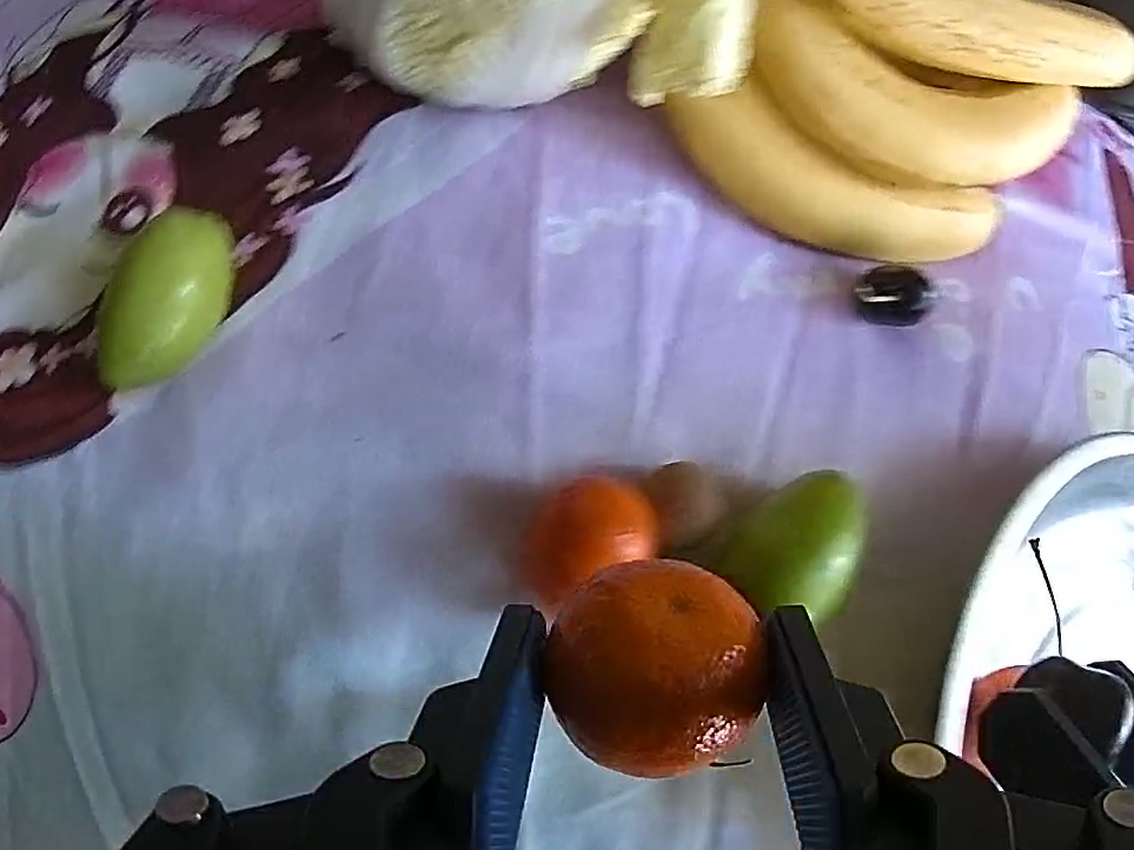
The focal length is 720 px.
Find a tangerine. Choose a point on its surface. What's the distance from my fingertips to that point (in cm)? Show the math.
Where the fingertips would meet: pixel (647, 630), depth ≈ 13.1 cm
Tangerine: pixel (654, 665), depth ≈ 10.3 cm
Forward = object depth - fingertip depth = 10.3 - 13.1 = -2.8 cm
Right of the fingertips ≈ 0.1 cm
Down from the fingertips ≈ -0.2 cm
Total distance = sqrt(forward^2 + right^2 + down^2) = sqrt((-2.8)^2 + 0.1^2 + (-0.2)^2) = 2.8 cm
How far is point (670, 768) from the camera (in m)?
0.104
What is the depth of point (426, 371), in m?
0.196
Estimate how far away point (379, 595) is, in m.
0.175
